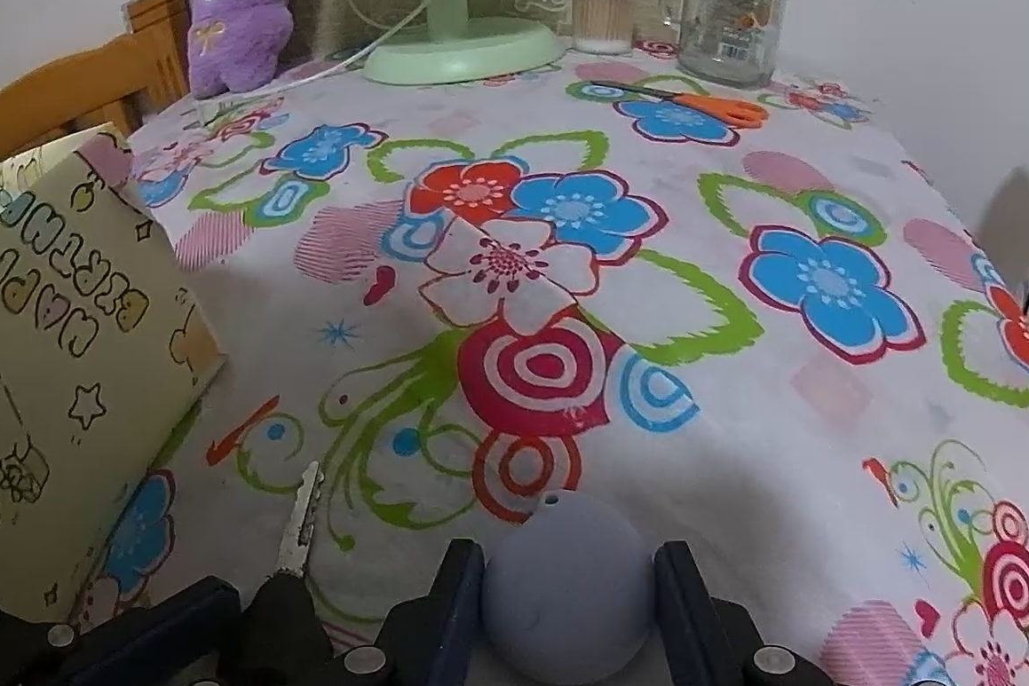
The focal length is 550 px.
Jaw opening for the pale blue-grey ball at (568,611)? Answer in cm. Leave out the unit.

4.1

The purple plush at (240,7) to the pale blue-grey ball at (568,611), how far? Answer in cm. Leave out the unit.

57.9

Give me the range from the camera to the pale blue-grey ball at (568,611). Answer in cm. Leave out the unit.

10.8

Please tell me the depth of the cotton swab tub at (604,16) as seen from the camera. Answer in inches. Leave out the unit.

14.9

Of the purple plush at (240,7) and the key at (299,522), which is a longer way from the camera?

purple plush

